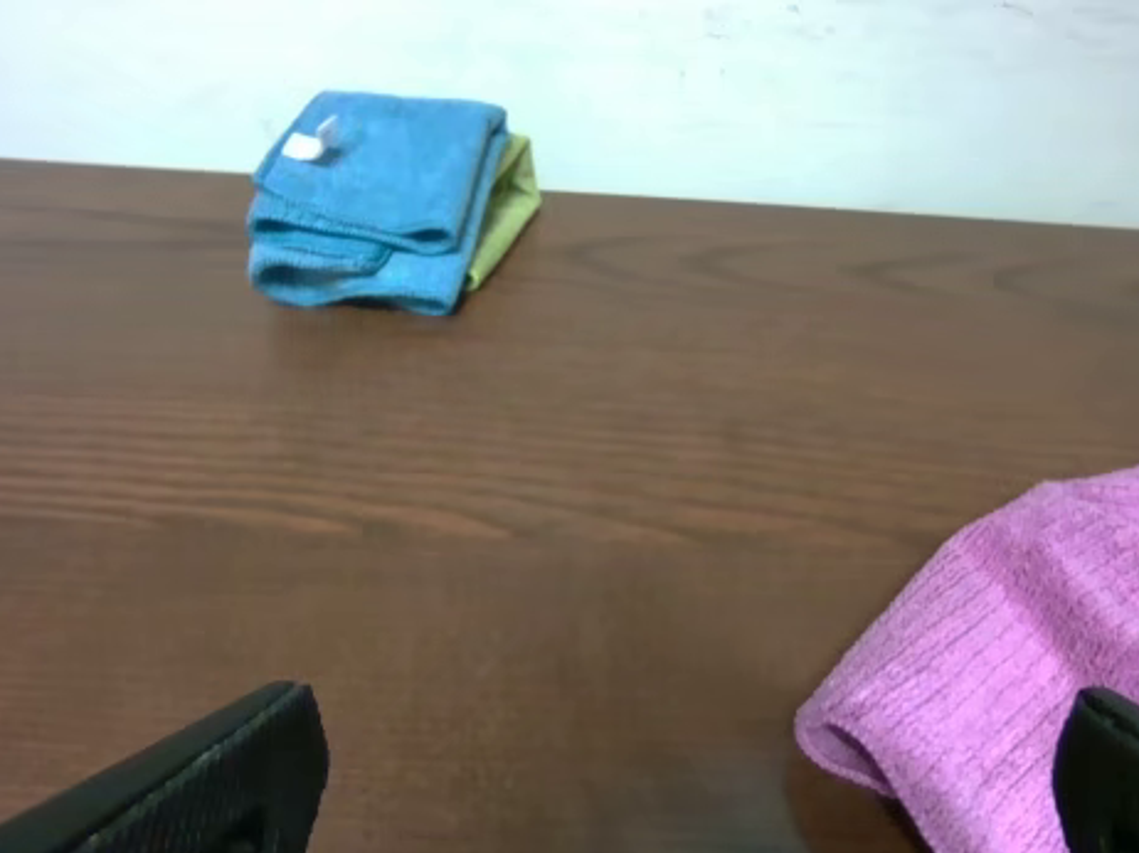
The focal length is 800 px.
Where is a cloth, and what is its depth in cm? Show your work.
Pixel: (368, 213)
Opposite edges: (257, 194), (483, 210)
Size in the image = √((483 - 257)² + (210 - 194)²) = 227 px
Physical size ≈ 11.8 cm
Distance = focal length · physical size / size in the image = 800 · 11.8 / 227 = 41.6 cm
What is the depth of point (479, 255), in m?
0.476
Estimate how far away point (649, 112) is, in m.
0.585
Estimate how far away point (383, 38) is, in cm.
55.3
